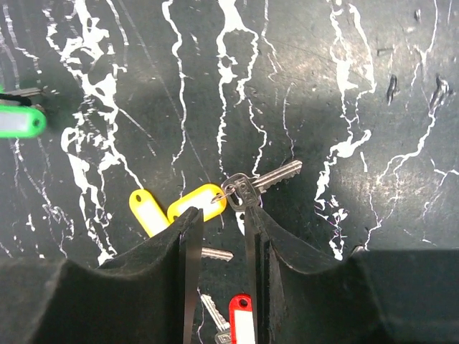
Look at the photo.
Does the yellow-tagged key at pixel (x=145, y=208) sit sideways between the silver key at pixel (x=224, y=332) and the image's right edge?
No.
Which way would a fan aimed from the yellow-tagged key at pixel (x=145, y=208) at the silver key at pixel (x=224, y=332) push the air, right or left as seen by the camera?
Right.
